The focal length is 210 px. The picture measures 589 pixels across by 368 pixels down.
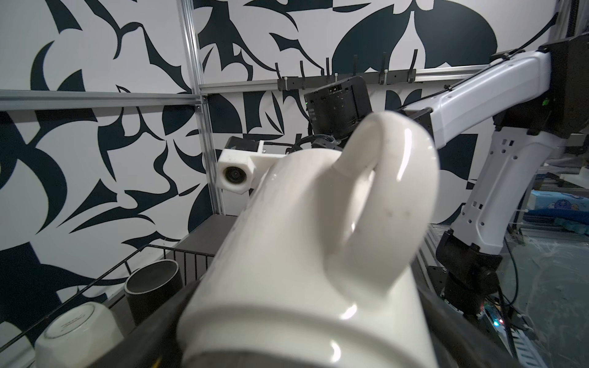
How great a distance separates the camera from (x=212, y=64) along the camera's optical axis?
71.9 cm

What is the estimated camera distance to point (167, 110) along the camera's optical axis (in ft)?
2.12

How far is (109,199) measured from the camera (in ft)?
1.64

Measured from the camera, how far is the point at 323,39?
0.62 m

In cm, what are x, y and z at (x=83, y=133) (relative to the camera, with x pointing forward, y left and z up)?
(45.0, 48.0, 8.8)

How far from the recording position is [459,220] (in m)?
0.38

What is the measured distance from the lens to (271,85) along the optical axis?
2.202ft

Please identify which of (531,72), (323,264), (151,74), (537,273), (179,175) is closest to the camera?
(323,264)

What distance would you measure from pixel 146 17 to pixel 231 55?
0.23m

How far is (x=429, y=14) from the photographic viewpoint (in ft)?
1.78

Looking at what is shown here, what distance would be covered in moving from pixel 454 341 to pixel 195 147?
2.762 feet

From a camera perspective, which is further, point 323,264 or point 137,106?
point 137,106

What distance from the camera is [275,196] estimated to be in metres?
0.07

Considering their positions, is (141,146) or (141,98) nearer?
(141,98)

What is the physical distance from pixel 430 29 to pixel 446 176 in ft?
1.29

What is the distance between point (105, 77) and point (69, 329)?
48.7 centimetres

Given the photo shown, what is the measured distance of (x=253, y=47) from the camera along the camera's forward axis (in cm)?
67.0

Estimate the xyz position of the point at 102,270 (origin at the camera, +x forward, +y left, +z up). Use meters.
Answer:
(0.488, 0.475, -0.210)

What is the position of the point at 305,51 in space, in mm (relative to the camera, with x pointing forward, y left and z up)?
(637, -9, 363)

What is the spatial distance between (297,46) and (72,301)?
810mm

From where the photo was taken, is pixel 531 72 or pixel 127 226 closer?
pixel 531 72

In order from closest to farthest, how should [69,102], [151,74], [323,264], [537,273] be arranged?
[323,264], [69,102], [537,273], [151,74]

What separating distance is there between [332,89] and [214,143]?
2.315 feet
